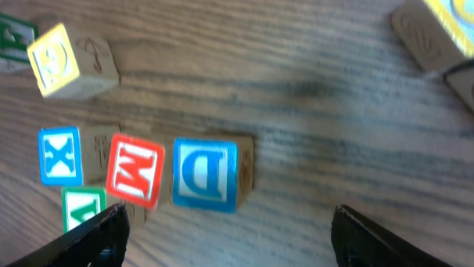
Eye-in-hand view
<question>For someone behind the camera facing the same way, is the whitish block at pixel x=73, y=146 on their left-hand side?
A. no
B. yes</question>
<answer>B. yes</answer>
<question>Should a centred tool travel away from or towards the right side of the frame to grab the whitish wooden cube at pixel x=70, y=54?
A. away from
B. towards</question>
<answer>A. away from</answer>
